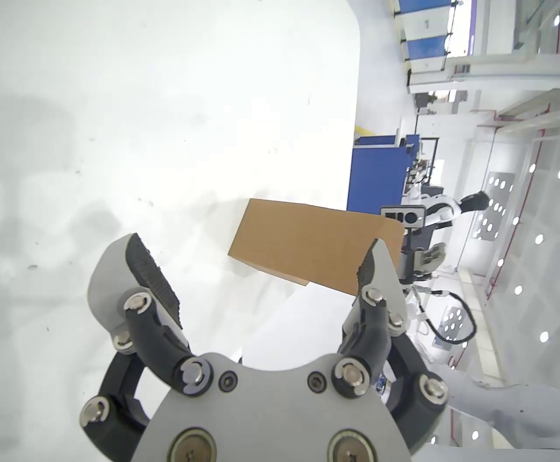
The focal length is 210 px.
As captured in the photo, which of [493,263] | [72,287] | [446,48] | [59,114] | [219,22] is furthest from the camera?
[493,263]

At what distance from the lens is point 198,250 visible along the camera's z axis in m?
0.217

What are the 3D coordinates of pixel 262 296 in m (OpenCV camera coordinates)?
(-0.016, 0.097, 0.339)

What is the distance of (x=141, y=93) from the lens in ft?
0.474

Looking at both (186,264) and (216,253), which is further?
(216,253)

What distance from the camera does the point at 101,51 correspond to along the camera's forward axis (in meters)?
0.119

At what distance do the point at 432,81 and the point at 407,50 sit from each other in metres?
1.107

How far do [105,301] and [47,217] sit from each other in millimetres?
93

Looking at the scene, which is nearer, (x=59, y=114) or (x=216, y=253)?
(x=59, y=114)

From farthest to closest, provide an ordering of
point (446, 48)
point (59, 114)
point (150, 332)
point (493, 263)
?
point (493, 263) > point (446, 48) > point (59, 114) > point (150, 332)

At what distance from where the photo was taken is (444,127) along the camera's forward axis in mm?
5349

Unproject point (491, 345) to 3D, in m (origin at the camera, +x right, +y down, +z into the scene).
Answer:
(5.894, 2.929, 5.088)

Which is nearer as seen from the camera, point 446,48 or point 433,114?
point 446,48

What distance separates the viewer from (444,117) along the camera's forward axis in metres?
5.304

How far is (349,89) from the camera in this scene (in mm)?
499

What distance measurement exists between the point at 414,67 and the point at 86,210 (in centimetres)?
707.6

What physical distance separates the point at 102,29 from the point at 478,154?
7.678 meters

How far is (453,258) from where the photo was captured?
5.887m

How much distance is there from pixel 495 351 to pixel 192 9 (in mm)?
8375

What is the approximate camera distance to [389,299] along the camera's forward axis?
8.7 centimetres

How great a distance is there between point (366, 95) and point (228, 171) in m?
3.526

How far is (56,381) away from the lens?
0.130 metres

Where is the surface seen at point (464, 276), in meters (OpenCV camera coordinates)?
(5.554, 1.153, 5.778)
